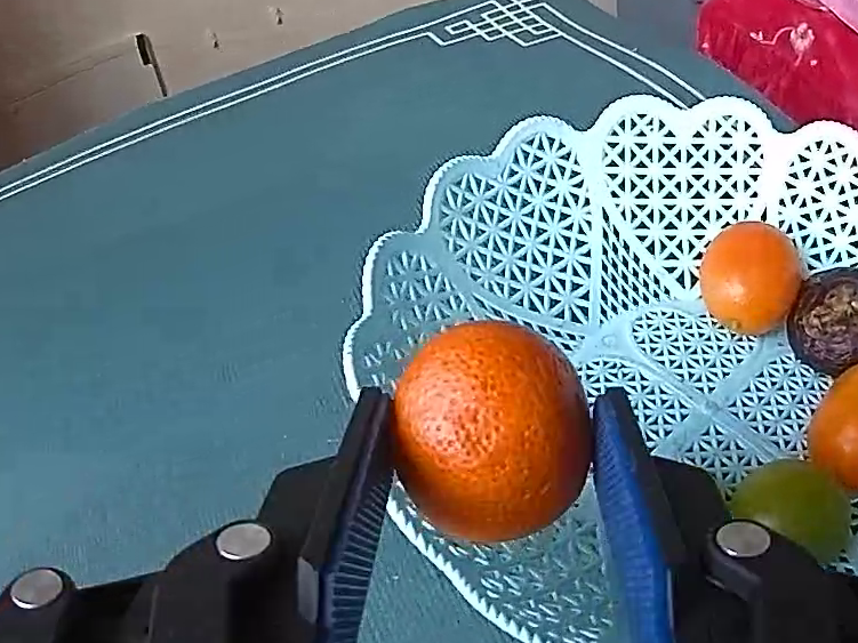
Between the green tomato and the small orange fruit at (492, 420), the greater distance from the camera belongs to the green tomato.
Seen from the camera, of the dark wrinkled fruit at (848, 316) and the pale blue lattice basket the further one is the pale blue lattice basket.
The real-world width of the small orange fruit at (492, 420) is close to 0.03 meters.
